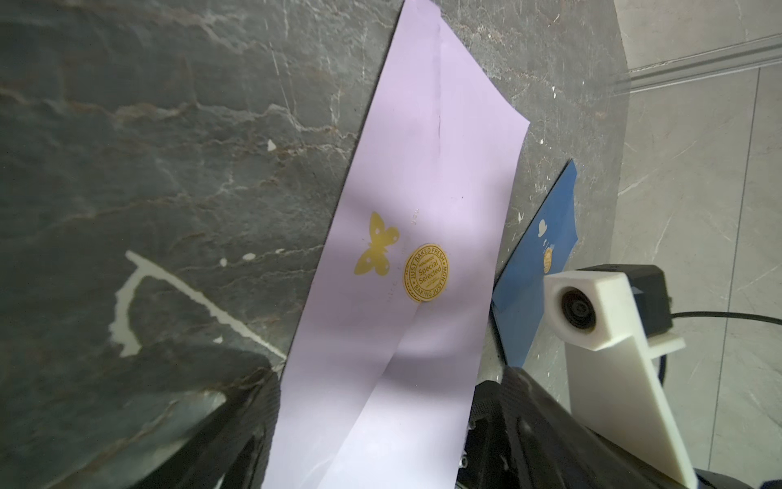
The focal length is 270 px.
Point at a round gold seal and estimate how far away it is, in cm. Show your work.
Location: (427, 262)
Endpoints: (426, 244), (426, 301)
Size in the image = 301 - 244 = 57 px
Actual size ≈ 3.0 cm
Distance = focal length * actual size / size in the image = 270 * 3.0 / 57 = 14.2 cm
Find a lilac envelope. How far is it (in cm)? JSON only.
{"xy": [376, 399], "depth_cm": 13.3}
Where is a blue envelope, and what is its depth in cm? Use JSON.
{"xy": [547, 243], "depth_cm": 28.1}
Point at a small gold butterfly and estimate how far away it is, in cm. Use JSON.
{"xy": [384, 236], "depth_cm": 12.7}
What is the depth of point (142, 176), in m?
0.069
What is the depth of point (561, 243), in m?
0.319
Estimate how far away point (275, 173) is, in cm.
9.1
